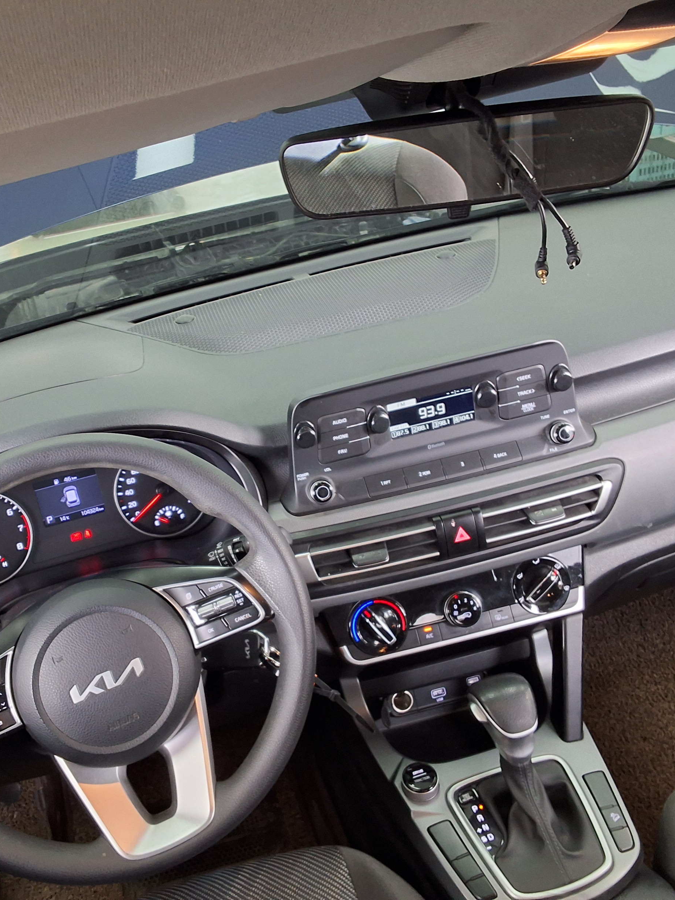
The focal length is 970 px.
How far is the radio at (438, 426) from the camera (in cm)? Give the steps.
Edges: (282, 501), (591, 428)
Real span ≈ 31.1 cm
Span in pixels = √((591 − 282)² + (501 − 428)²) = 318 px
Depth = focal length × real span ÷ span in pixels = 970 × 31.1 ÷ 318 = 94.9 cm
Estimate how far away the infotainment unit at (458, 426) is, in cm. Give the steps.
Edges: (291, 461), (575, 393)
Real span ≈ 28.7 cm
Span in pixels = √((575 − 291)² + (461 − 393)²) = 292 px
Depth = focal length × real span ÷ span in pixels = 970 × 28.7 ÷ 292 = 95.3 cm
